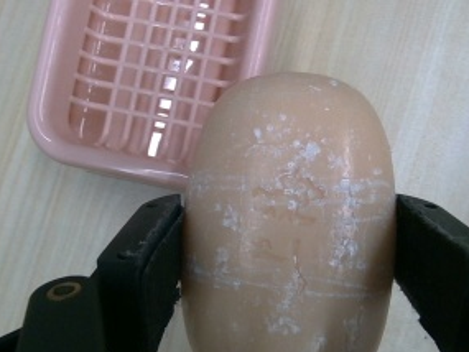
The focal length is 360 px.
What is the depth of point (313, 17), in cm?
16.5
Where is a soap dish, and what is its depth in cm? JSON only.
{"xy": [142, 61], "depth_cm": 15.4}
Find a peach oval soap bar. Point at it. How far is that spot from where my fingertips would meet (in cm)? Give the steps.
Where the fingertips would meet: pixel (285, 221), depth ≈ 11.4 cm
Peach oval soap bar: pixel (290, 199), depth ≈ 7.8 cm
Ahead = object depth - fingertip depth = 7.8 - 11.4 = -3.6 cm
Right of the fingertips ≈ -0.2 cm
Down from the fingertips ≈ -0.7 cm
Distance = √(ahead² + right² + down²) = √((-3.6)² + (-0.2)² + (-0.7)²) = 3.7 cm
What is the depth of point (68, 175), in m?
0.166
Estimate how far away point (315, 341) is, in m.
0.078
